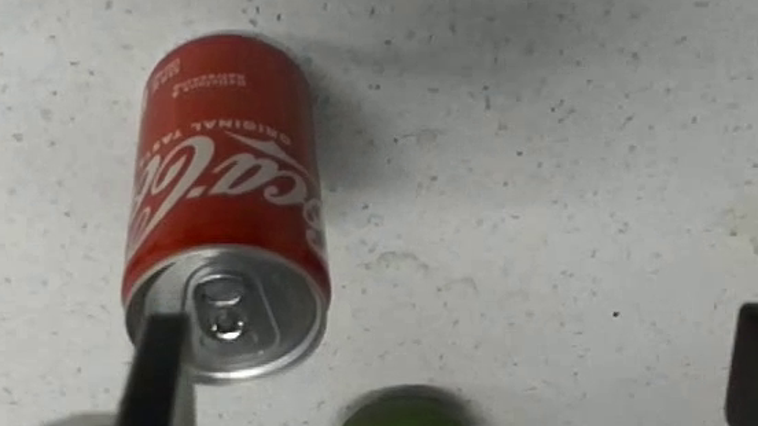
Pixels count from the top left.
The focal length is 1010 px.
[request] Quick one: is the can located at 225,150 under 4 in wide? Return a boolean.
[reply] true
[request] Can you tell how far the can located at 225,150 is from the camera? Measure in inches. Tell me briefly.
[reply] The depth is 11.0 in.
